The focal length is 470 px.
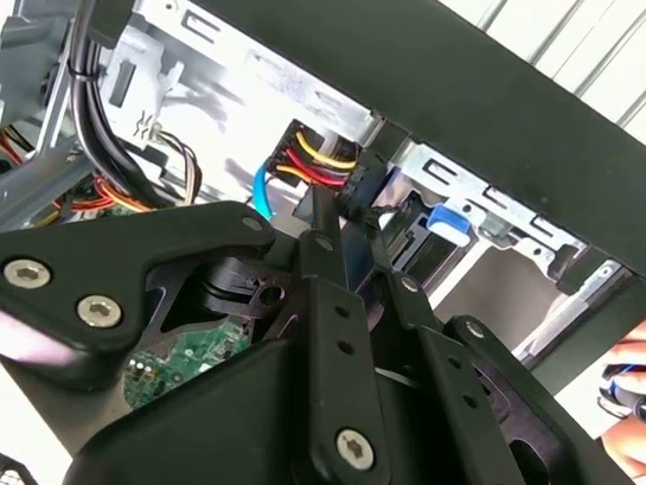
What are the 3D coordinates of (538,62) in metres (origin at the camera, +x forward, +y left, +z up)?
(0.308, -0.139, 0.116)

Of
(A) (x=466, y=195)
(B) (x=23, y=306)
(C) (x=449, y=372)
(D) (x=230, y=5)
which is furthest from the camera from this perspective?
(A) (x=466, y=195)

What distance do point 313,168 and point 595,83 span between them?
24.2 centimetres

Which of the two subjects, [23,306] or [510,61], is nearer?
[23,306]

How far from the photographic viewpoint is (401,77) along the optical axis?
14.7 cm

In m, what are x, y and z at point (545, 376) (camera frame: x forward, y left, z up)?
(0.200, -0.094, -0.057)

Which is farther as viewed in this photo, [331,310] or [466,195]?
[466,195]

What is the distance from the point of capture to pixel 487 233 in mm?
189

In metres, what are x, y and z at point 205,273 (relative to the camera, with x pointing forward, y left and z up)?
(0.104, 0.026, -0.007)

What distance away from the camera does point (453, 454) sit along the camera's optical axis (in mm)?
73

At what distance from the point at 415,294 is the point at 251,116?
23.5cm

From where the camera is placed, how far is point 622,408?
42.9 cm

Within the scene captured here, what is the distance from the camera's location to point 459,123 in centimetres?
15.3

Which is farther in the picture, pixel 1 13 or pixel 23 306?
pixel 1 13

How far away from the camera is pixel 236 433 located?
6.5cm

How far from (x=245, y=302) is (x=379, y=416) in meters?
0.049

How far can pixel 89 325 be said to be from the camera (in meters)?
0.065

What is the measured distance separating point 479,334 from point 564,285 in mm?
87

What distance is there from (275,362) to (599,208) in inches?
5.43

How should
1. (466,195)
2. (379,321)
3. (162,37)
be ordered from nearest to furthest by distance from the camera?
(379,321) → (466,195) → (162,37)

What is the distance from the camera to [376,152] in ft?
0.522

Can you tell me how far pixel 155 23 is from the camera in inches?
5.63

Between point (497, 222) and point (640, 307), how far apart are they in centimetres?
6.3
